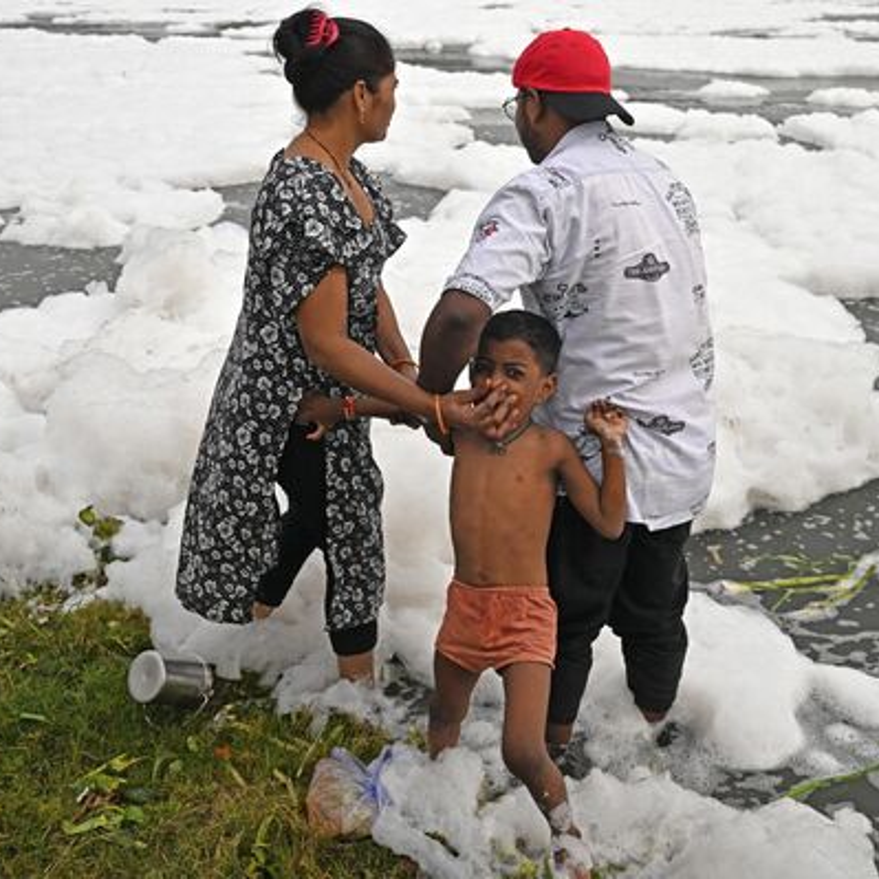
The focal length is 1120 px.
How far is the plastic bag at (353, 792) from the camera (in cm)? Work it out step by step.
Endpoints: (341, 747), (341, 838)
Actual span ≈ 22.0 cm
Span in the image = 838 - 747 = 91 px
Depth = focal length * actual span / span in the image = 1120 * 22.0 / 91 = 270.8 cm
